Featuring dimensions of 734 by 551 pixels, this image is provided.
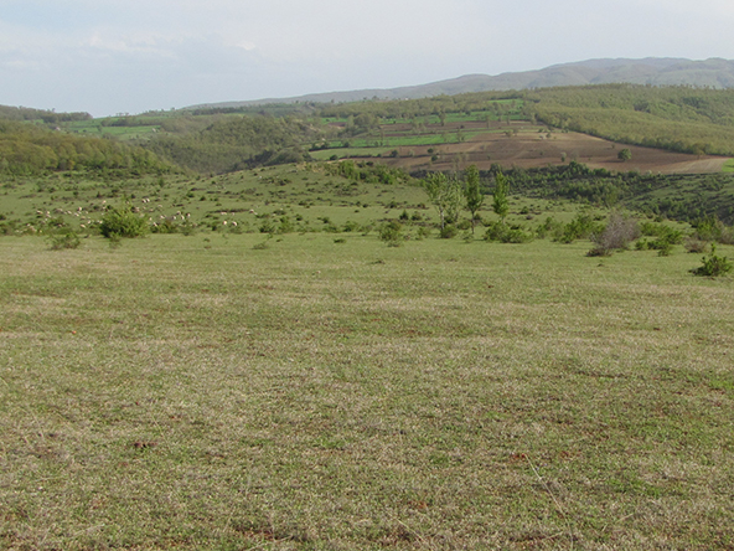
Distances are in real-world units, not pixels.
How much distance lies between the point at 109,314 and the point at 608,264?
20356mm

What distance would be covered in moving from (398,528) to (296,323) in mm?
9051

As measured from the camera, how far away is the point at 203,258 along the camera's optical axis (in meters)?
29.1

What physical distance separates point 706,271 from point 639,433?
18.6 metres

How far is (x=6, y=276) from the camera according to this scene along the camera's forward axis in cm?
2070

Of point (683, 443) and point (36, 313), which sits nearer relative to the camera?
point (683, 443)

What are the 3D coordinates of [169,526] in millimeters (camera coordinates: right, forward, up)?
(-1758, 6584, -2309)

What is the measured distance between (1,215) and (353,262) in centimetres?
5122

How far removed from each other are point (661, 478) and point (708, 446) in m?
1.23

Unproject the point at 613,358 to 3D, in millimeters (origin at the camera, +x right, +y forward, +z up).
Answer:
(4519, 11673, -1521)

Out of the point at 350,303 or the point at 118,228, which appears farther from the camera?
the point at 118,228

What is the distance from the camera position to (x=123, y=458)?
320 inches

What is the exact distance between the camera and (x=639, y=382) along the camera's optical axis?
1024 cm

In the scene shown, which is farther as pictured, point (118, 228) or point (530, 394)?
point (118, 228)

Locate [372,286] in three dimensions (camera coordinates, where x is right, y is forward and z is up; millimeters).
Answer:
(268, 20376, -317)

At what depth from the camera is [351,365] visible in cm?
1167

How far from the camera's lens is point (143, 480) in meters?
7.54

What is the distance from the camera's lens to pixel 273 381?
427 inches

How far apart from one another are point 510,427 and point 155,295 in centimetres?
1209

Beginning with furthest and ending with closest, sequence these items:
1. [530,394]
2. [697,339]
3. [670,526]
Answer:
1. [697,339]
2. [530,394]
3. [670,526]

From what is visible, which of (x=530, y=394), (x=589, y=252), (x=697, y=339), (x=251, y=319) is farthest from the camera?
(x=589, y=252)

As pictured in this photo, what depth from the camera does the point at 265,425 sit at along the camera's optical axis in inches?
356

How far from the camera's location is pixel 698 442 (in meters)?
7.84
